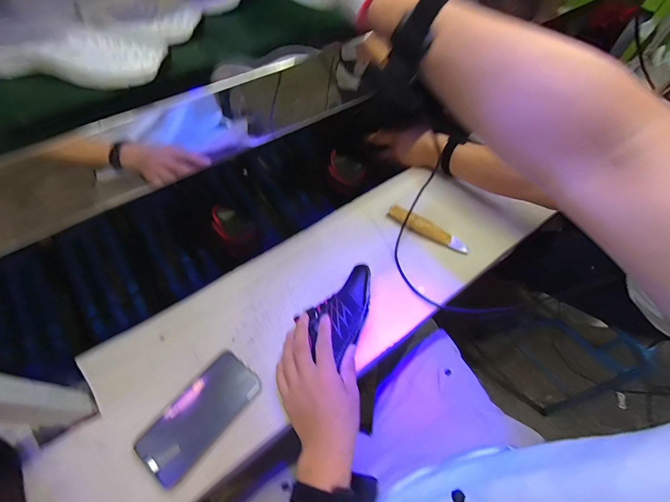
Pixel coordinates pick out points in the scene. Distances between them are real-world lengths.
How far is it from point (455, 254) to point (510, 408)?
892 mm

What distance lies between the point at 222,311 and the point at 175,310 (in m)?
0.075

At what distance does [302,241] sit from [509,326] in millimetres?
765

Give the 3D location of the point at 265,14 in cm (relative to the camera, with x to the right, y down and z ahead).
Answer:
(-8.9, -30.3, 40.2)

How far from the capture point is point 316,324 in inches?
17.68

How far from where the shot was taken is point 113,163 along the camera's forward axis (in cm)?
59.7

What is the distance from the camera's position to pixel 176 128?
76.8 cm

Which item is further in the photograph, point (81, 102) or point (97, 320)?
point (97, 320)

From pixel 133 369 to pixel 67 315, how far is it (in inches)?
10.69

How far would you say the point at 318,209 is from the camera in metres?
0.698

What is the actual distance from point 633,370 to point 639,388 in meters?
0.054

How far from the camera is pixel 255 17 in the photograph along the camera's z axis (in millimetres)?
404

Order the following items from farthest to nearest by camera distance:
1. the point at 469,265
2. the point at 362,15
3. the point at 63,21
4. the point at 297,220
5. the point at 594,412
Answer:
1. the point at 594,412
2. the point at 297,220
3. the point at 469,265
4. the point at 63,21
5. the point at 362,15

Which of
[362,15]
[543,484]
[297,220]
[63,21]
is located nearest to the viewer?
[543,484]

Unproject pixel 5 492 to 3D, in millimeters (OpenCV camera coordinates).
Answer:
(-364, 267, 347)

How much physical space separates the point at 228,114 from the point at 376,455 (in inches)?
32.63

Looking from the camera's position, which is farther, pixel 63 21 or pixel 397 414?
pixel 397 414

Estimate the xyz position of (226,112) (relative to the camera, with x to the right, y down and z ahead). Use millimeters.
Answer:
(-276, -353, 799)

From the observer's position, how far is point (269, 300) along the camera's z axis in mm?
524

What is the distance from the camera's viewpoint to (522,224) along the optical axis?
60.3cm

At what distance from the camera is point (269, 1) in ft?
1.306

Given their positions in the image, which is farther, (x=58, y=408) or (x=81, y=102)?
(x=58, y=408)

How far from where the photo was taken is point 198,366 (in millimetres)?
469
